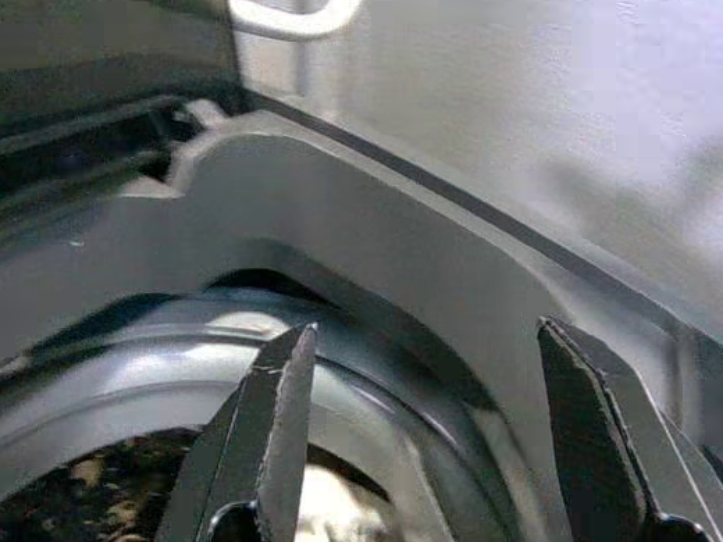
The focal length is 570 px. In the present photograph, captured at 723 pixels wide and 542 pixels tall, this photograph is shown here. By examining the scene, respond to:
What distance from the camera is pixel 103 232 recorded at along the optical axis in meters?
0.286

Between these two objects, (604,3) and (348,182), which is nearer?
(348,182)

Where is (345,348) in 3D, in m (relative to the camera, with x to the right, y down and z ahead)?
(-0.011, 0.052, 0.380)

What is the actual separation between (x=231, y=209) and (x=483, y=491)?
0.234m

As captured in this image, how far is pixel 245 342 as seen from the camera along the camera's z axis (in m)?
0.396

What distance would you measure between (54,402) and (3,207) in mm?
159

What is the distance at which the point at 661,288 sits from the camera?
23.9 cm

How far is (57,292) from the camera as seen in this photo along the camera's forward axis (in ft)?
0.939

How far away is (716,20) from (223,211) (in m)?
0.417

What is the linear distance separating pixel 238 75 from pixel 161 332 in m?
0.172

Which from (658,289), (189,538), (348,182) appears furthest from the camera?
(348,182)

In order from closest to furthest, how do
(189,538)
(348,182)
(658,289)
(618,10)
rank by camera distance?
(189,538)
(658,289)
(348,182)
(618,10)

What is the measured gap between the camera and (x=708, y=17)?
1.482ft

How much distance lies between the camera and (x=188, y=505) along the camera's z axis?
0.226 feet

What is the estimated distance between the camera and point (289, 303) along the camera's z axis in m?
0.383

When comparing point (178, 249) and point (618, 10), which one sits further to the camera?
point (618, 10)

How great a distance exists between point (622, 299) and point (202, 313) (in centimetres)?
25.5

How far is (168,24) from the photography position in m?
0.291

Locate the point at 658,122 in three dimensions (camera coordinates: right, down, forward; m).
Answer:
(0.265, -0.132, 0.506)

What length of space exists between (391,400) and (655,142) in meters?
0.343

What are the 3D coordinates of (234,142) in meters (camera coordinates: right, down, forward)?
(-0.068, -0.069, 0.302)

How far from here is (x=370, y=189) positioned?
0.970ft
